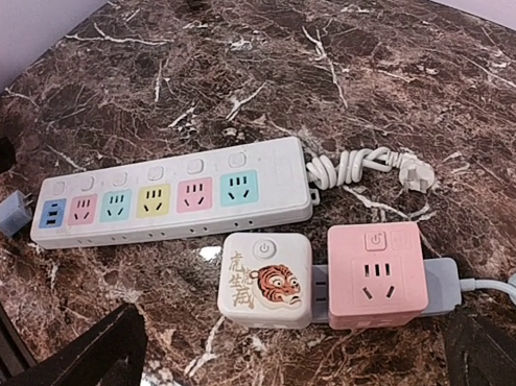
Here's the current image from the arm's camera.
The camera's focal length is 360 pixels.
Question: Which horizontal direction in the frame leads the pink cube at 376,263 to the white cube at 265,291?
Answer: Left

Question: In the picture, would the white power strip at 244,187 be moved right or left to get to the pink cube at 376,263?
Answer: Right

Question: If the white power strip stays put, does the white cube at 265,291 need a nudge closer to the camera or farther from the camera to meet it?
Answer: Farther

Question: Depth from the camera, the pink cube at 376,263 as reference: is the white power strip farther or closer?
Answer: Farther

